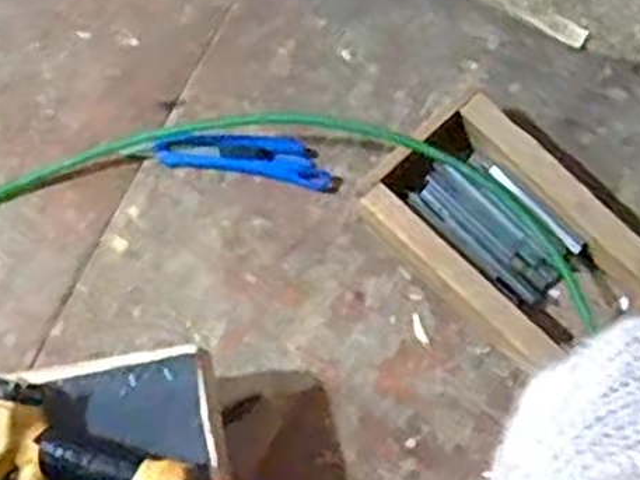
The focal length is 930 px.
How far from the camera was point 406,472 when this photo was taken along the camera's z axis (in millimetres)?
753

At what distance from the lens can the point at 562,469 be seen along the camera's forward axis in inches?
4.40

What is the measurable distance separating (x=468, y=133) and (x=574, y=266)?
140 millimetres

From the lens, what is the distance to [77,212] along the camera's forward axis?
0.812 m

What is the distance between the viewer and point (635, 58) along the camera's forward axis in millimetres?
842

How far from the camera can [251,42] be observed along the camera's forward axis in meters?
0.854

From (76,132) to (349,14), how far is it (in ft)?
0.875

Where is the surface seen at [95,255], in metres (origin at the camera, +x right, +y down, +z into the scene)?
(-0.194, 0.014, 0.806)

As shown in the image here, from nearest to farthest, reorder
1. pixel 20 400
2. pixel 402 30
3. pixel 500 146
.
pixel 20 400
pixel 500 146
pixel 402 30

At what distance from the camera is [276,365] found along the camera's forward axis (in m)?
0.776

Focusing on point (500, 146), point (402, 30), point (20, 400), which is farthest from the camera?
point (402, 30)

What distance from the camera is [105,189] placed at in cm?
81.9

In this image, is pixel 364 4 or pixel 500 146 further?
pixel 364 4

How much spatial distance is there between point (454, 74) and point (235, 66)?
0.641ft

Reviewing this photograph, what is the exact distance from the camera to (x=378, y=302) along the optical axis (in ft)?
2.570

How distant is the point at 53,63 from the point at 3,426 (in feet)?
1.192

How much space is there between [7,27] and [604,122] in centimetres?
53.5

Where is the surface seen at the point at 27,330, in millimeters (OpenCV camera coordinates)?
(-249, 78, 788)

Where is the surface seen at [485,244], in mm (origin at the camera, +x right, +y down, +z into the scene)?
(138, 4, 770)

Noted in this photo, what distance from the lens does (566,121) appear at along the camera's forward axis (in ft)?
2.681

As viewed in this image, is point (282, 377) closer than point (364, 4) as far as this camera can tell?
Yes

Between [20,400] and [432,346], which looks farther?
[432,346]

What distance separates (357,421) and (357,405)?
1.4cm
